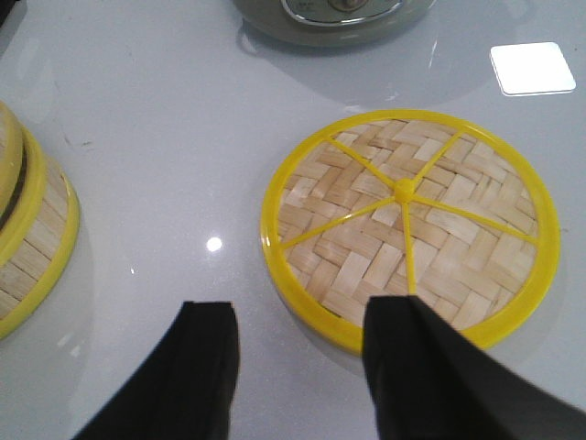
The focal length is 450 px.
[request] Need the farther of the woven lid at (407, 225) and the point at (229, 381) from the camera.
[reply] Of the pair the woven lid at (407, 225) and the point at (229, 381), the one farther out is the woven lid at (407, 225).
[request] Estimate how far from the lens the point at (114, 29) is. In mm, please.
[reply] In this image, the depth of the point at (114, 29) is roughly 550 mm.
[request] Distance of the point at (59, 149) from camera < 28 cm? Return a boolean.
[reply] False
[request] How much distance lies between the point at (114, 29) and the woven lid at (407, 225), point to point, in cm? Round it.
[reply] A string stretched from the point at (114, 29) to the woven lid at (407, 225) would measure 44 cm.
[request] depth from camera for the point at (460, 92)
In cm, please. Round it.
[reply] Seen from the camera, the point at (460, 92) lies at a depth of 44 cm.
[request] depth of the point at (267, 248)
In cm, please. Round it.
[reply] The point at (267, 248) sits 34 cm from the camera.
